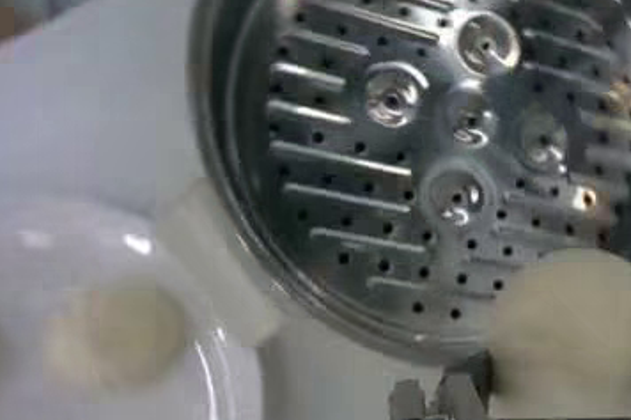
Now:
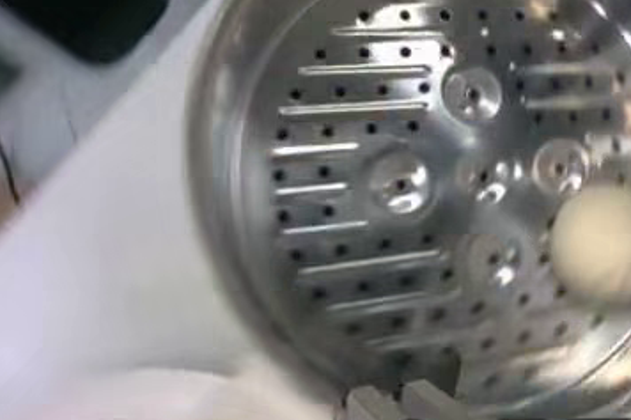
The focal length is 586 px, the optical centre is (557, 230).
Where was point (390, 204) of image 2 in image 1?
[377, 113]
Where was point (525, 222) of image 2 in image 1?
[496, 175]
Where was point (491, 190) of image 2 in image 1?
[474, 134]
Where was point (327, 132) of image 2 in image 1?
[341, 29]
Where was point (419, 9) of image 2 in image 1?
out of view
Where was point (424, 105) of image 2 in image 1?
[437, 38]
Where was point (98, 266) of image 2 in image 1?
[94, 101]
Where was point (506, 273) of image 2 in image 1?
[463, 214]
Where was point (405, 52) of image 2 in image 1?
out of view
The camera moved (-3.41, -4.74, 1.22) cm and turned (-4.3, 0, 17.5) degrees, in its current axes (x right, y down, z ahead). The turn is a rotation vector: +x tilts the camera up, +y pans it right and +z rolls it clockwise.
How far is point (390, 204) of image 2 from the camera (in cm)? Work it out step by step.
Match in image 1: (377, 113)
Lens distortion: small
Corrected for the turn = (377, 113) rotated by (4.3, 0, -17.5) degrees = (340, 128)
Disparity in y = 128 - 204 = -76 px
Pixels from centre = 128 - 230 = -102 px
Depth = (focal length * move down - pixels from centre * move ahead) / disparity = (586 * (-4.74) - (-102) * 1.22) / (-76) = (-2777.64 - (-124.44)) / (-76) = -2653.2 / (-76) = 34.9 cm
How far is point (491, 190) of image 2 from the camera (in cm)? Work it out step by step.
Match in image 1: (474, 134)
Lens distortion: small
Corrected for the turn = (474, 134) rotated by (4.3, 0, -17.5) degrees = (441, 119)
Disparity in y = 119 - 190 = -71 px
Pixels from centre = 119 - 230 = -111 px
Depth = (focal length * move down - pixels from centre * move ahead) / disparity = (586 * (-4.74) - (-111) * 1.22) / (-71) = (-2777.64 - (-135.42)) / (-71) = -2642.22 / (-71) = 37.2 cm
